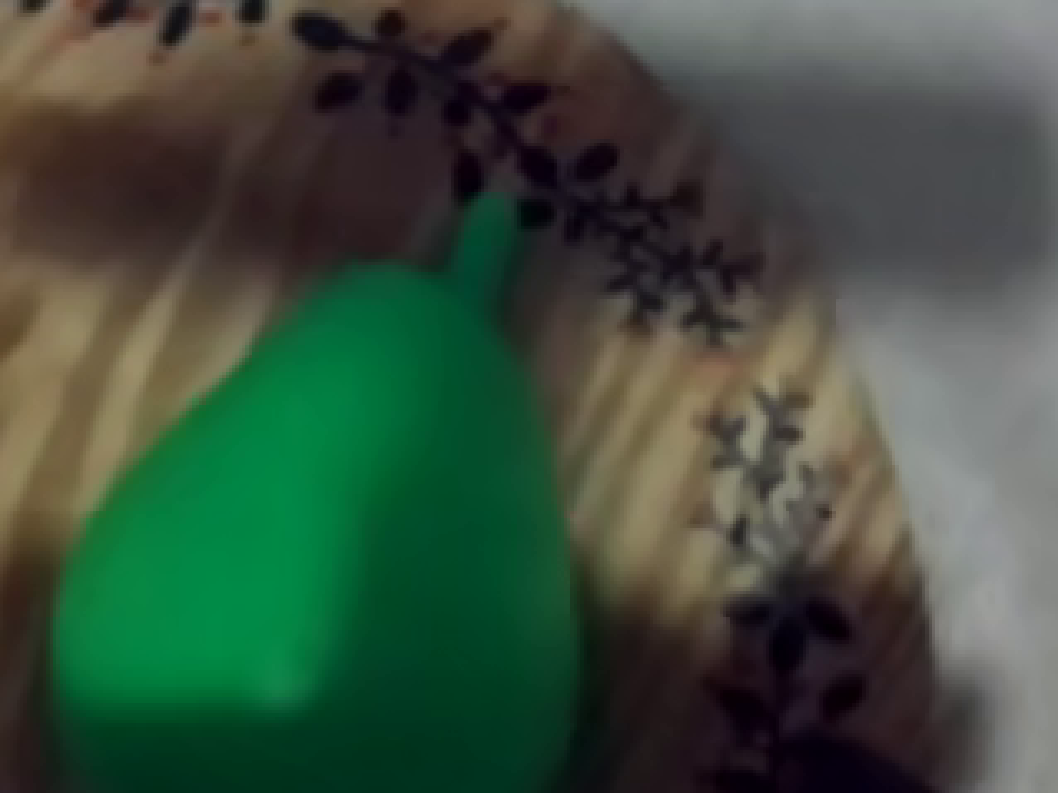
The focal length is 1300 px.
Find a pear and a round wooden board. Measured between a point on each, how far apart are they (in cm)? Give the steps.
Pear: pixel (313, 655), depth ≈ 13.5 cm
Round wooden board: pixel (220, 68), depth ≈ 17.9 cm
Gap in the image plane ≈ 8.2 cm
Depth gap = 17.9 - 13.5 = 4.4 cm
Total distance = √(gap in the image plane² + depth gap²) = √(8.2² + 4.4²) = 9.3 cm
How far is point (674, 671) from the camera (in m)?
0.17
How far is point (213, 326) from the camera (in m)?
0.18
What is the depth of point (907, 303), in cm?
18.4
